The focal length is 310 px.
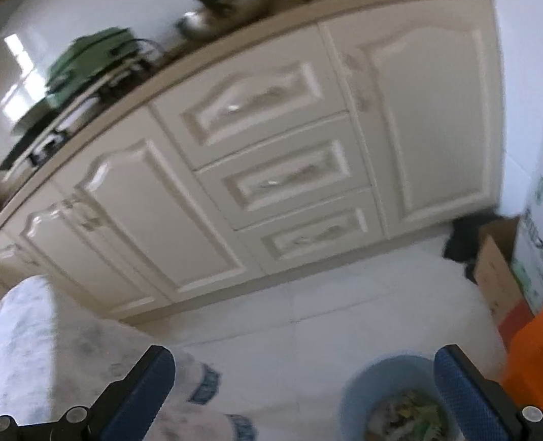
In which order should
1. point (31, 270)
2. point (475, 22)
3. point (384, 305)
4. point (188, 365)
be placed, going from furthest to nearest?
point (31, 270)
point (384, 305)
point (475, 22)
point (188, 365)

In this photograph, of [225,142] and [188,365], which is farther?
[225,142]

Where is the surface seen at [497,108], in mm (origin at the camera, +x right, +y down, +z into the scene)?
(570, -313, 621)

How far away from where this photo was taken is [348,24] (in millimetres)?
531

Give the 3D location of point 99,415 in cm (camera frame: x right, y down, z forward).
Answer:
(-4.8, 5.0, 6.2)

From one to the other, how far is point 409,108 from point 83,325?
2.436ft

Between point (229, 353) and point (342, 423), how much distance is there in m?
0.575

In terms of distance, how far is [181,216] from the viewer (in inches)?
33.99

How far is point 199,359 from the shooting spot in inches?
39.38

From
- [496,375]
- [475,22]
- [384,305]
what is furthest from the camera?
[384,305]

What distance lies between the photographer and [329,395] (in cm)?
74.8

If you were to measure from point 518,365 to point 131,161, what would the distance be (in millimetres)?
910

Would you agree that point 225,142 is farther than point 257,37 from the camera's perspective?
Yes

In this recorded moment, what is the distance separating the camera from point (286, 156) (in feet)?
2.450

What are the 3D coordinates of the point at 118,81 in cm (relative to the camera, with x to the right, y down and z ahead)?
(-51.1, -46.8, 87.8)

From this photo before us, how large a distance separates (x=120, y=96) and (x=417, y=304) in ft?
3.226

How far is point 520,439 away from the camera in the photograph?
43 millimetres

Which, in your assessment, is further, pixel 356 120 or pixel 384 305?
pixel 384 305

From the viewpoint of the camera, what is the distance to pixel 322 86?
627 mm

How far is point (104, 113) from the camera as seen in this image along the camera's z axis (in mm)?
641

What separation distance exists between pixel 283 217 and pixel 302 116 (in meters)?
0.303

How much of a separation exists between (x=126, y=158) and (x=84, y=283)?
2.101ft

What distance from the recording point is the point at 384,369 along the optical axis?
54.7 centimetres
